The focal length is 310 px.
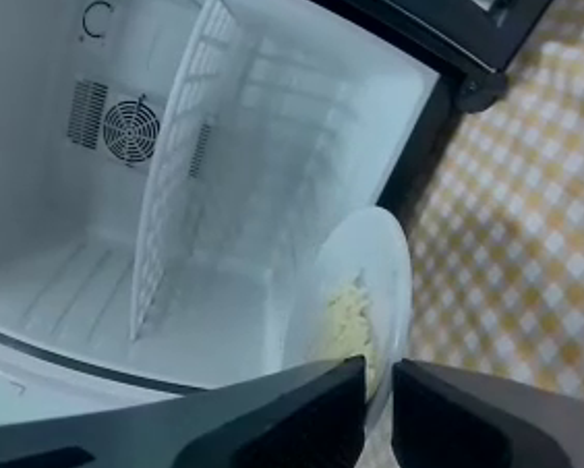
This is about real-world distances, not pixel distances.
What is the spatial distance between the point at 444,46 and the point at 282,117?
282 millimetres

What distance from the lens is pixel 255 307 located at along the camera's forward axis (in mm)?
470

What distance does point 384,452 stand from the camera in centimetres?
23.7

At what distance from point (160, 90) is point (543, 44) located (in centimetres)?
42.0

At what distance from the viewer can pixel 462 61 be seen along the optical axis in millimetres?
156

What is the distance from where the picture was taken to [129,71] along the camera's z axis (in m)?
0.372

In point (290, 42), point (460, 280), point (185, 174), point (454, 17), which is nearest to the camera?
point (454, 17)

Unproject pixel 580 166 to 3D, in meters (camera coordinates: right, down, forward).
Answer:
(0.150, -0.034, 0.117)

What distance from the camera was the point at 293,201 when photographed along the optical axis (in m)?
0.467

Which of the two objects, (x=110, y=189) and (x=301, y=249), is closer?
(x=301, y=249)

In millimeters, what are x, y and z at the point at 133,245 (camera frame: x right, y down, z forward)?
(-245, 19, 488)

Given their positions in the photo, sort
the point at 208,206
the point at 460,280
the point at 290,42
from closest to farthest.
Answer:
the point at 460,280, the point at 290,42, the point at 208,206

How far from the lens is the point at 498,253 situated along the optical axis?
0.551 ft

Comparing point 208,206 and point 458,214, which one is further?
point 208,206

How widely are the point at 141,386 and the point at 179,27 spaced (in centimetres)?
41.4

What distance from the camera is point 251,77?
0.383 meters

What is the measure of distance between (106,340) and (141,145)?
24.4cm

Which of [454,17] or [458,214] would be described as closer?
[454,17]

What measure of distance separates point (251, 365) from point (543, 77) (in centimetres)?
41.3

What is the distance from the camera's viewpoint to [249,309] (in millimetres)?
464

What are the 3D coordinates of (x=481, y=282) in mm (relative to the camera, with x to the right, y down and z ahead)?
(121, 34, 178)

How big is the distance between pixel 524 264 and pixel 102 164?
0.504m

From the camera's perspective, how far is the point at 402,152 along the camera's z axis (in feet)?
0.748
